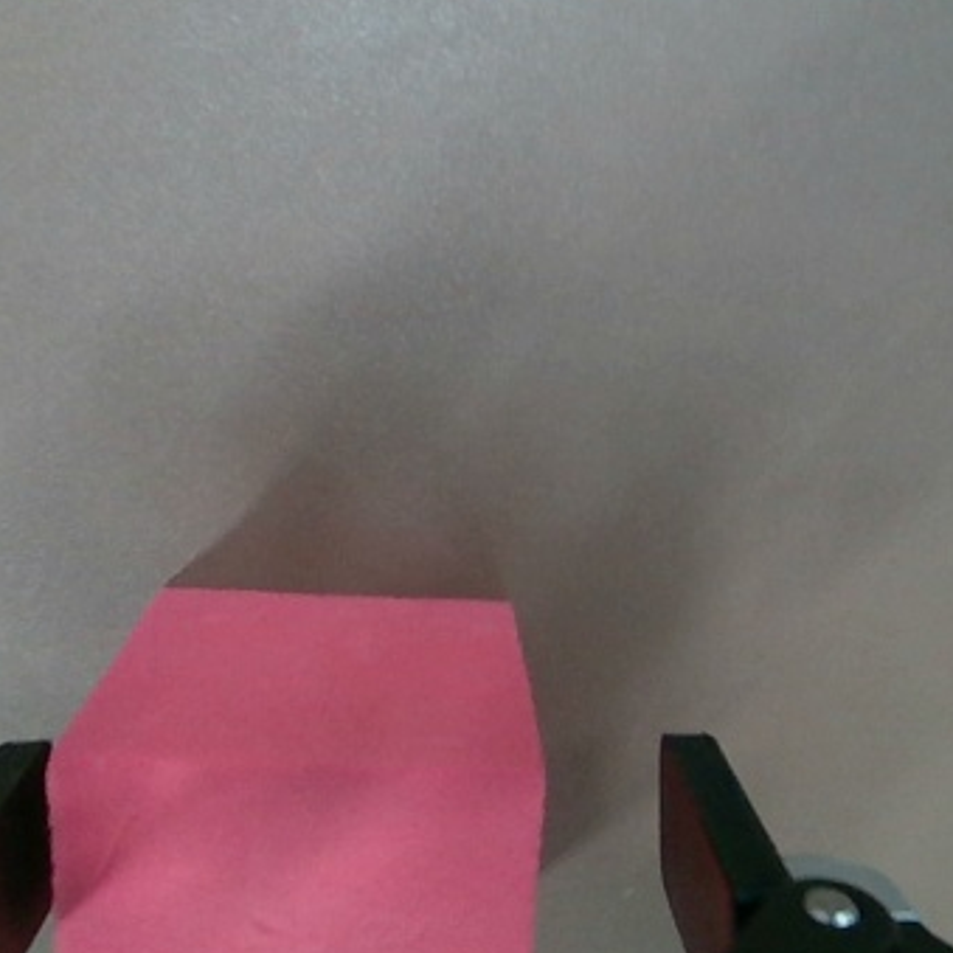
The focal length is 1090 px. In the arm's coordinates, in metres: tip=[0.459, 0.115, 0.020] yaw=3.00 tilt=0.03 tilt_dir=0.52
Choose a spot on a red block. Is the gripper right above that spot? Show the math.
Red block: pixel (299, 841)
Going straight down, the gripper lands at: (359, 763)
Offset right in the image: about -0.004 m
Offset up in the image: about 0.008 m (as if seen from straight overhead; perspective puts the point's pixel below the landing spot)
Image right, in the arm's axes = (cos(yaw), sin(yaw)) = (cos(3.00), sin(3.00)) = (-0.990, 0.141)
Image up, in the arm's axes = (-sin(yaw), cos(yaw)) = (-0.141, -0.990)
Move = offset right * image right + offset up * image up = -0.004 * (-0.990, 0.141) + 0.008 * (-0.141, -0.990) = (0.003, -0.008) m
Target = tip + move = (0.459, 0.115) + (0.003, -0.008) = (0.462, 0.107) m
Length of the move = sqrt(0.003^2 + (-0.008)^2) = 0.009 m
Lined up (within 0.02 m)? 0.009 < 0.02, so yes
